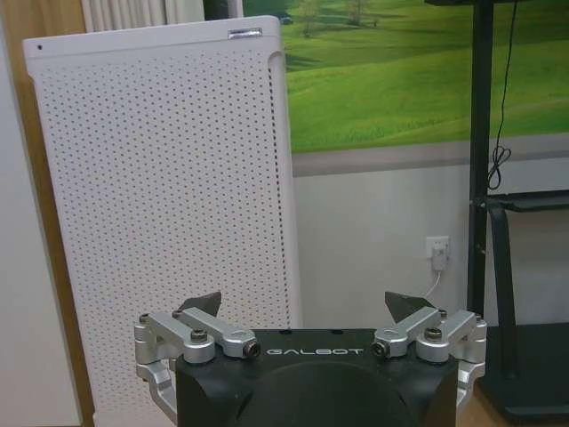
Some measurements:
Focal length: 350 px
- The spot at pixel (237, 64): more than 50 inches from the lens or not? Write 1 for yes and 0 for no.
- 0
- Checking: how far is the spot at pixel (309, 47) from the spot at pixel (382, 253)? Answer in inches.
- approximately 31 inches
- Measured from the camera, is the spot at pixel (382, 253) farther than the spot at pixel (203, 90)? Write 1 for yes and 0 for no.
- 1
